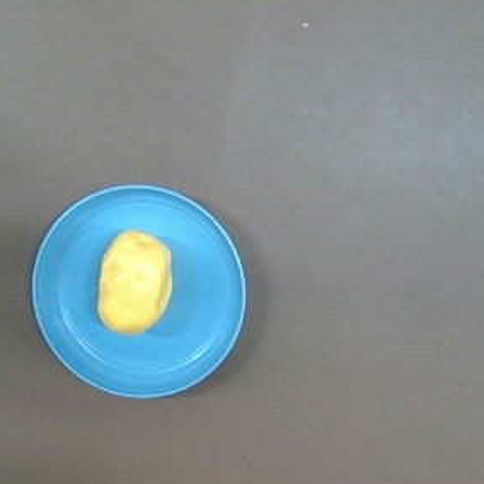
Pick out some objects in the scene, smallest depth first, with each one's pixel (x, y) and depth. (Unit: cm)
1. yellow potato: [135, 278], 56.9 cm
2. blue plate: [201, 324], 62.2 cm

